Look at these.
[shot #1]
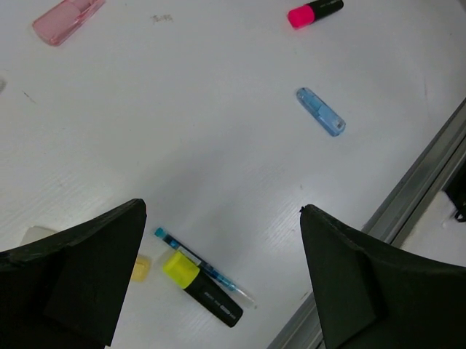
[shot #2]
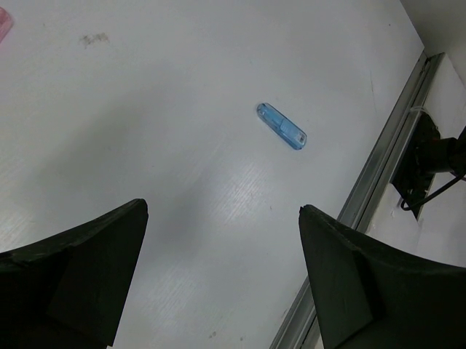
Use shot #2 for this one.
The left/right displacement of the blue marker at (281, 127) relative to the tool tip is 2.7 inches right.
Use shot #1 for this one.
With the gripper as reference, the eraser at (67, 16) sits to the left.
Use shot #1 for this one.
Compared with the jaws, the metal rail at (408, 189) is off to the right.
